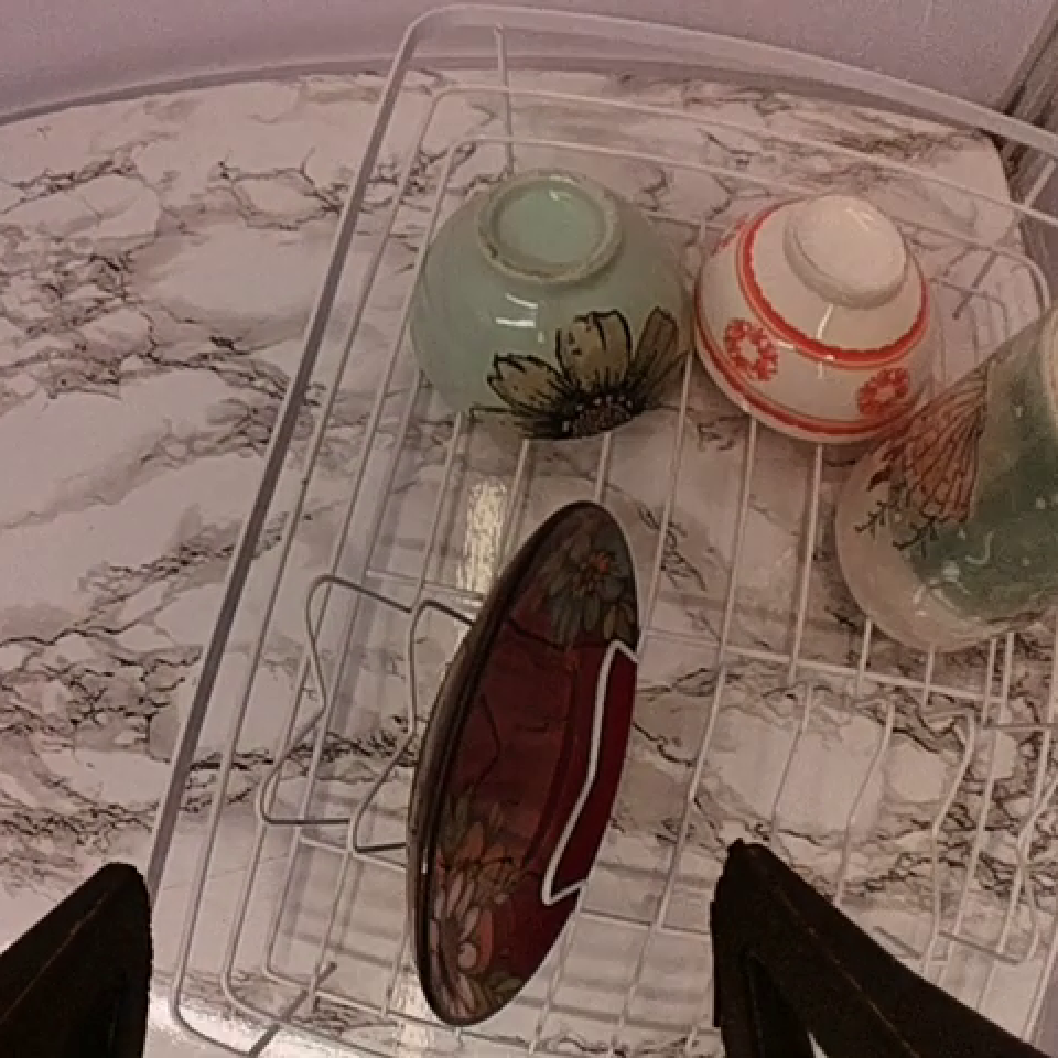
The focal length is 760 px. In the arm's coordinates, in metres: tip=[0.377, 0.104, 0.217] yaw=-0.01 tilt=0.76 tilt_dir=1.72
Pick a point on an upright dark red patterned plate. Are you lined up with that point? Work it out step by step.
Upright dark red patterned plate: at (525, 761)
Spot straight below the gripper: (472, 842)
Error right in the image ≈ 0.012 m
Error up in the image ≈ 0.019 m
Image right, in the arm's axes = (cos(yaw), sin(yaw)) = (cos(-0.01), sin(-0.01)) = (1.000, -0.010)
Image up, in the arm's axes = (-sin(yaw), cos(yaw)) = (0.010, 1.000)
Move = error right * image right + error up * image up = 0.012 * (1.000, -0.010) + 0.019 * (0.010, 1.000) = (0.012, 0.019) m
New position = tip + move = (0.377, 0.104) + (0.012, 0.019) = (0.389, 0.123) m
Length of the move = sqrt(0.012^2 + 0.019^2) = 0.022 m
Lined up (within 0.02 m)? 0.022 >= 0.02, so no
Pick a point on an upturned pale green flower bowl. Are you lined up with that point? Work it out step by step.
Upturned pale green flower bowl: at (547, 309)
Spot straight below the gripper: (472, 842)
Error right in the image ≈ 0.028 m
Error up in the image ≈ 0.168 m
Image right, in the arm's axes = (cos(yaw), sin(yaw)) = (cos(-0.01), sin(-0.01)) = (1.000, -0.010)
Image up, in the arm's axes = (-sin(yaw), cos(yaw)) = (0.010, 1.000)
Move = error right * image right + error up * image up = 0.028 * (1.000, -0.010) + 0.168 * (0.010, 1.000) = (0.030, 0.168) m
New position = tip + move = (0.377, 0.104) + (0.030, 0.168) = (0.407, 0.272) m
Length of the move = sqrt(0.030^2 + 0.168^2) = 0.171 m
Lined up (within 0.02 m)? 0.171 >= 0.02, so no
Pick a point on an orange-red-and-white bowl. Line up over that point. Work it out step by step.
Orange-red-and-white bowl: at (816, 316)
Spot straight below the gripper: (472, 842)
Error right in the image ≈ 0.129 m
Error up in the image ≈ 0.165 m
Image right, in the arm's axes = (cos(yaw), sin(yaw)) = (cos(-0.01), sin(-0.01)) = (1.000, -0.010)
Image up, in the arm's axes = (-sin(yaw), cos(yaw)) = (0.010, 1.000)
Move = error right * image right + error up * image up = 0.129 * (1.000, -0.010) + 0.165 * (0.010, 1.000) = (0.131, 0.164) m
New position = tip + move = (0.377, 0.104) + (0.131, 0.164) = (0.508, 0.268) m
Length of the move = sqrt(0.131^2 + 0.164^2) = 0.210 m
Lined up before the move (within 0.02 m)? 0.210 >= 0.02, so no
